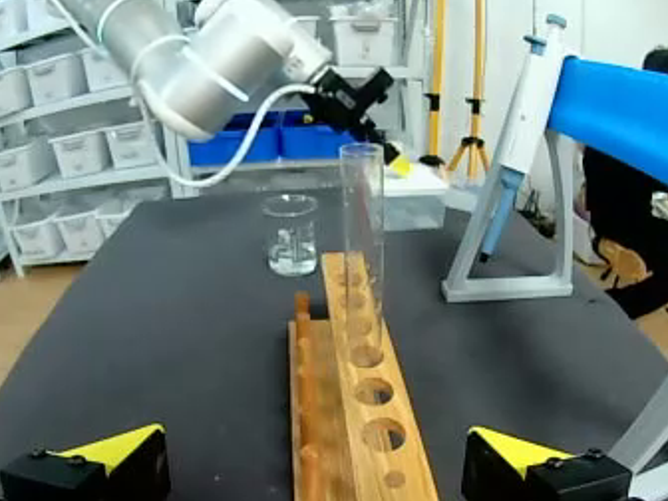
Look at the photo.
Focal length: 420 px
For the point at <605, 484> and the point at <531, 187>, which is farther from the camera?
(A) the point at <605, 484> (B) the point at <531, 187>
(B)
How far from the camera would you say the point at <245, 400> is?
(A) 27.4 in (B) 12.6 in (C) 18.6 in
(B)
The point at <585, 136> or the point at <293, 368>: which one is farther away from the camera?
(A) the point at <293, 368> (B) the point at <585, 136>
(A)
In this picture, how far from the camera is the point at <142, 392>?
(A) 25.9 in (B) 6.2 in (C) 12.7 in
(C)
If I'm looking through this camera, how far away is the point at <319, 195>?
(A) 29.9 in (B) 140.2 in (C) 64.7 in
(A)
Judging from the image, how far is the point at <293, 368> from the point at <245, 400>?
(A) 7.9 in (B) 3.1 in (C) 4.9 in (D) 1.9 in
(D)
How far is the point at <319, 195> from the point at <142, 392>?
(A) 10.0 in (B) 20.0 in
(B)
